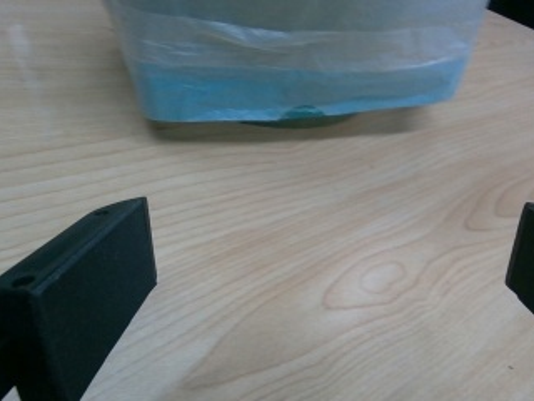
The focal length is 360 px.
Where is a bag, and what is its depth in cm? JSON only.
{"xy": [244, 60], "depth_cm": 17.2}
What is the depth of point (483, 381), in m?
0.130
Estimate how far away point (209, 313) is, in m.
0.130
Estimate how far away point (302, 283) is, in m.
0.147
